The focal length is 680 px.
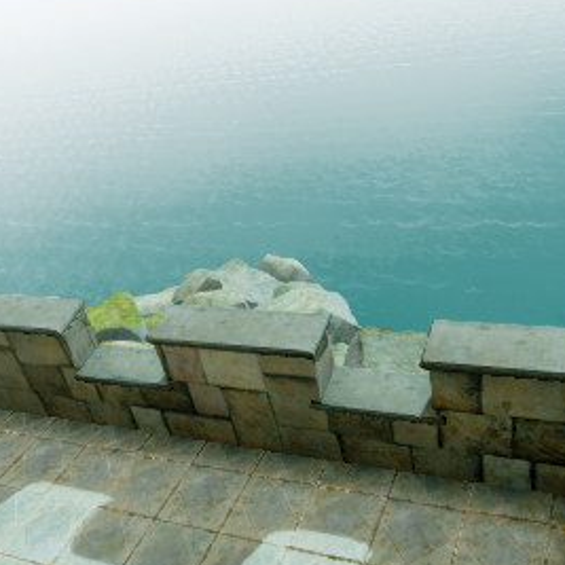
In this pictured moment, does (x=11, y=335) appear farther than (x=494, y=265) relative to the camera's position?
No

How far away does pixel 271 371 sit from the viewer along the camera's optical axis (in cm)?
822

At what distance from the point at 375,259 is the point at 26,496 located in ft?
163

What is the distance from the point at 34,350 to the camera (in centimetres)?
989

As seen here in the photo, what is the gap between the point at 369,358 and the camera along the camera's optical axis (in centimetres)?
2283

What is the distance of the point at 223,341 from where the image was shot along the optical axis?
825 centimetres

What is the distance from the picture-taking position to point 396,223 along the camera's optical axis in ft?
206

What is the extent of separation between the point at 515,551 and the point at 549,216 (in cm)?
6009

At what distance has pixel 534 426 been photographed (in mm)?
7108

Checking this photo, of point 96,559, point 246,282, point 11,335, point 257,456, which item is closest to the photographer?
point 96,559

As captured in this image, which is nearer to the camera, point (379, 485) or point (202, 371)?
point (379, 485)

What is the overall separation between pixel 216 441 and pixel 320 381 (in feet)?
6.99

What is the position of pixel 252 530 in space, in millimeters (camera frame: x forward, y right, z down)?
(7889, -351, 2985)

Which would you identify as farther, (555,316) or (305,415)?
(555,316)

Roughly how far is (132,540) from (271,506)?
1.77 meters

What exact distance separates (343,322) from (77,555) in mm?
21304

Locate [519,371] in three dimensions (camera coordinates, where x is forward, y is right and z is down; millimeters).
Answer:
(6747, 2397, 916)

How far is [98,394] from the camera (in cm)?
987

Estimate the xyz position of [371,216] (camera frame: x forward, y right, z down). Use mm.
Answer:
(68523, 8953, -6309)

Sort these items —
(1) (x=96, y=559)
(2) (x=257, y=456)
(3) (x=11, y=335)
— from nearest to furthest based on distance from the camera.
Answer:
(1) (x=96, y=559), (2) (x=257, y=456), (3) (x=11, y=335)

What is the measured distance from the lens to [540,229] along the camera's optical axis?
2393 inches

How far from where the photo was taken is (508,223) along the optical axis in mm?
59204

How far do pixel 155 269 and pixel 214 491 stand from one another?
196ft
